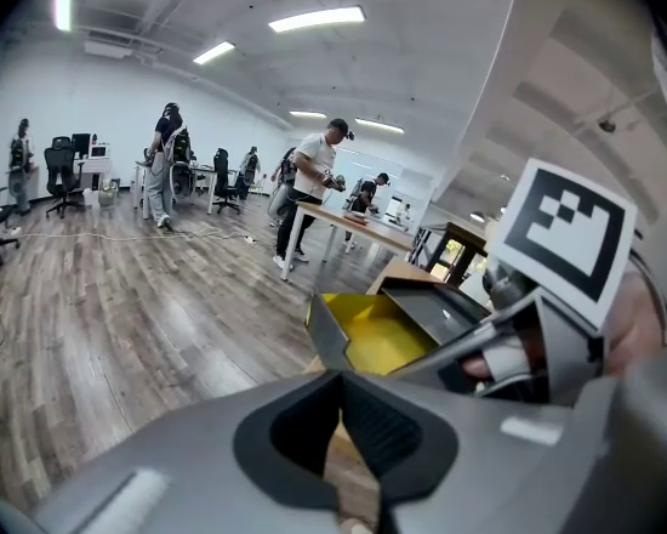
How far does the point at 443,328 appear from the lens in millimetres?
215

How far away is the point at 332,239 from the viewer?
240.8 centimetres

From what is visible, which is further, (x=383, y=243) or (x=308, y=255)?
(x=308, y=255)

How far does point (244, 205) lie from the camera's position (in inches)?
155.43

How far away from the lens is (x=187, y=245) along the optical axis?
5.457ft

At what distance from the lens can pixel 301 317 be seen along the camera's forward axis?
133.7cm

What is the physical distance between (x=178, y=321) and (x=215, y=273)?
1.990 ft

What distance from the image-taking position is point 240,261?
1759mm

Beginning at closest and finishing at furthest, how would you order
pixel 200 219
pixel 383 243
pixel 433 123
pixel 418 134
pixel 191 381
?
pixel 191 381, pixel 383 243, pixel 200 219, pixel 433 123, pixel 418 134

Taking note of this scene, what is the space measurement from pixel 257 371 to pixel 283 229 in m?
1.401

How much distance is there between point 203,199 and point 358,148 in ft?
13.583

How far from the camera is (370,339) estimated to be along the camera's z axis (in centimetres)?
23.9

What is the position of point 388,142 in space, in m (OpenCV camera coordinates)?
(1.456, -3.350, 4.304)

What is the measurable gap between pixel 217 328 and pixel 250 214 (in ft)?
9.953

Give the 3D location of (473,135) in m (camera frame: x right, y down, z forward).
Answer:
(1.463, -1.419, 1.420)

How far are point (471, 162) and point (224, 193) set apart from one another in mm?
5806

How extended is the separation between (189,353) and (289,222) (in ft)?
4.724

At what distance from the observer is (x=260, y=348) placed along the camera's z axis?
96.6 cm

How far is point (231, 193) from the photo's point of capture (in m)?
3.003

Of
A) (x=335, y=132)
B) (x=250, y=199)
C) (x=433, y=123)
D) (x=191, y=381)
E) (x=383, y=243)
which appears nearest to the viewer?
(x=191, y=381)

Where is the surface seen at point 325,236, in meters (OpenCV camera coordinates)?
(-0.161, -0.637, 3.719)

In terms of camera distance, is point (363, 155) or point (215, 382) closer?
point (215, 382)

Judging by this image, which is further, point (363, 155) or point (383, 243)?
point (363, 155)
